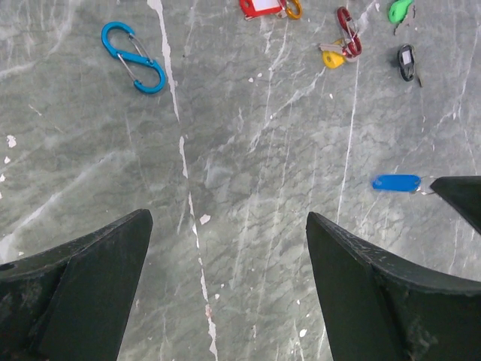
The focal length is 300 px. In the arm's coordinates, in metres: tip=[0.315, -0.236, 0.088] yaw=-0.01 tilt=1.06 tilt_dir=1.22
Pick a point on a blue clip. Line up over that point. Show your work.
Blue clip: pixel (122, 56)
Going straight down, the gripper lands at: (188, 216)
Error right in the picture ≈ -0.052 m
Error up in the picture ≈ 0.105 m
Picture right, in the arm's axes = (cos(yaw), sin(yaw)) = (cos(-0.01), sin(-0.01)) = (1.000, -0.010)
Picture up, in the arm's axes = (-sin(yaw), cos(yaw)) = (0.010, 1.000)
Move = error right × picture right + error up × picture up = -0.052 × (1.000, -0.010) + 0.105 × (0.010, 1.000) = (-0.051, 0.106) m
Goal = tip + move = (0.315, -0.236) + (-0.051, 0.106) = (0.264, -0.130) m
Length of the move = √((-0.051)² + 0.106²) = 0.118 m
Already lined up (within 0.02 m)? 0.118 ≥ 0.02, so no
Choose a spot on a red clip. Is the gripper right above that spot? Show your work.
Red clip: pixel (353, 43)
Going straight down, the gripper lands at: (188, 216)
Error right in the picture ≈ 0.168 m
Error up in the picture ≈ 0.177 m
Picture right, in the arm's axes = (cos(yaw), sin(yaw)) = (cos(-0.01), sin(-0.01)) = (1.000, -0.010)
Picture up, in the arm's axes = (-sin(yaw), cos(yaw)) = (0.010, 1.000)
Move = error right × picture right + error up × picture up = 0.168 × (1.000, -0.010) + 0.177 × (0.010, 1.000) = (0.170, 0.175) m
Goal = tip + move = (0.315, -0.236) + (0.170, 0.175) = (0.485, -0.061) m
Length of the move = √(0.170² + 0.175²) = 0.244 m
Lined up (within 0.02 m)? 0.244 ≥ 0.02, so no
